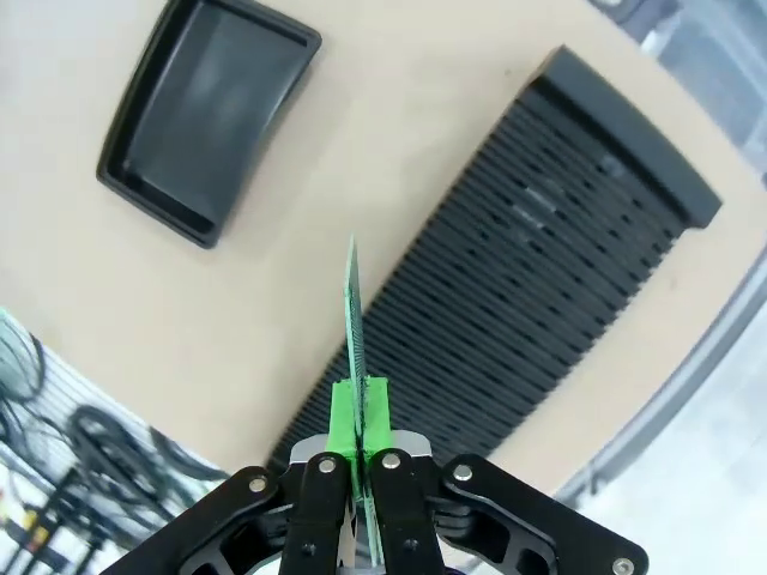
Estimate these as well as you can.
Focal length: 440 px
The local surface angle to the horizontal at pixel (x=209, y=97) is 0 deg.
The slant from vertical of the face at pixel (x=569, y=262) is 88 deg.
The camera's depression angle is 69 deg.
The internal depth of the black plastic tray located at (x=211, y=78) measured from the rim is 1.1 inches.
